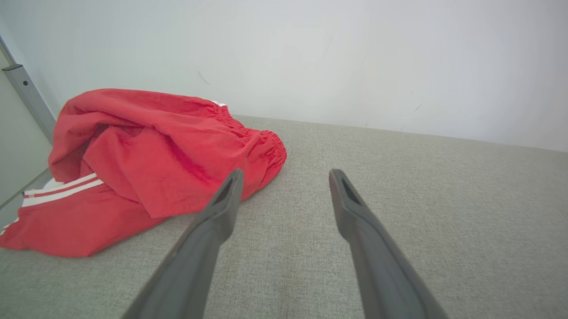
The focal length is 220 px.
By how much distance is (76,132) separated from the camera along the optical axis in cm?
19.2

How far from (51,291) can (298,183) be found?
247mm

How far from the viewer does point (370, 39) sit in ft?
1.520

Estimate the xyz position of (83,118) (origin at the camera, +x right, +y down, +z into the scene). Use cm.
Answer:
(-18.3, -3.3, 19.4)

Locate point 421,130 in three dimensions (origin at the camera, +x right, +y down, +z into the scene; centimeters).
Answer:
(37.7, -6.1, 57.8)

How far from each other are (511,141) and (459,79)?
27.2cm

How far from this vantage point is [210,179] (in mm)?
197

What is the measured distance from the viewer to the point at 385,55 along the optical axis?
1.572 feet

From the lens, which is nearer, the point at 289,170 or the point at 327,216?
the point at 327,216

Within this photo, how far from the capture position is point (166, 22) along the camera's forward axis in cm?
47.6

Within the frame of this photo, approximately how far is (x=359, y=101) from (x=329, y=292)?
0.468 metres

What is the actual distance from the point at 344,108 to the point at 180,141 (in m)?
0.458

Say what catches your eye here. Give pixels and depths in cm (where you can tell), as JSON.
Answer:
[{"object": "grey metal post", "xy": [27, 88]}, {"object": "garment", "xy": [155, 155], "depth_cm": 18.7}, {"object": "counter", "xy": [443, 221], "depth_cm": 23.5}]

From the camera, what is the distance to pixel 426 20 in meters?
0.435

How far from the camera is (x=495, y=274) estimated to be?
0.193m

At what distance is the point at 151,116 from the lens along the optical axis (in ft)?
0.625

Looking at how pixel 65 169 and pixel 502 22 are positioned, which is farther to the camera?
pixel 502 22

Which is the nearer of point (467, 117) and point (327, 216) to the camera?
point (327, 216)
